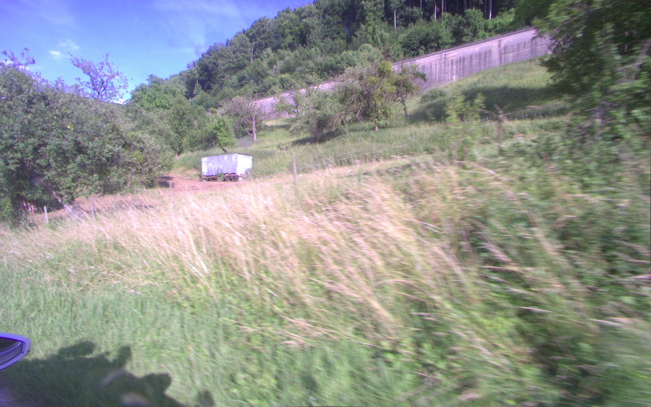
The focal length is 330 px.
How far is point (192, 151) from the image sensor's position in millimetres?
48578

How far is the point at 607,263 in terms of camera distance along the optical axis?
2918mm

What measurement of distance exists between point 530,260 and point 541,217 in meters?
0.51

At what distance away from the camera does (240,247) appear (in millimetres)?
4850

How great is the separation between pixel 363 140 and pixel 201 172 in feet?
64.2

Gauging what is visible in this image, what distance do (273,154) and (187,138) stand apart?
57.3 ft

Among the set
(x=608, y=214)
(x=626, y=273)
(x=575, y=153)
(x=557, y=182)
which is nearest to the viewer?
(x=626, y=273)

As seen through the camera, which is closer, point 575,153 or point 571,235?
point 571,235

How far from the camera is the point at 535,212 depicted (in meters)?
3.76

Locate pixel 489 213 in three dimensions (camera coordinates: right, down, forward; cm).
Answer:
(206, 5, 419)

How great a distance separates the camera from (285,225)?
17.5 ft

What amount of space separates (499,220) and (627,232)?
3.28 ft

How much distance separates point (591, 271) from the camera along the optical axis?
2.78 m

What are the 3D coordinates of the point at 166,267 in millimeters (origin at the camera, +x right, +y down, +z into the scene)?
(-2374, 827, 4954)

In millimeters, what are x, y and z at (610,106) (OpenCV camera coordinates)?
(3925, -1367, 4584)

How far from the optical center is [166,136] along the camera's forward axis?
30780 millimetres

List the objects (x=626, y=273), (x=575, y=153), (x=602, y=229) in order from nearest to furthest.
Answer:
(x=626, y=273) < (x=602, y=229) < (x=575, y=153)

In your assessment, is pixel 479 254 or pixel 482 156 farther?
pixel 482 156

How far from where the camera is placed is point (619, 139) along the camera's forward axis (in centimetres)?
479

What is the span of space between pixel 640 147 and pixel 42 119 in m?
15.1

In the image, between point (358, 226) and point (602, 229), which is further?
point (358, 226)

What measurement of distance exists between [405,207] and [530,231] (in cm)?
178

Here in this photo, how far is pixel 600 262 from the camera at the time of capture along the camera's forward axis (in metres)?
3.00
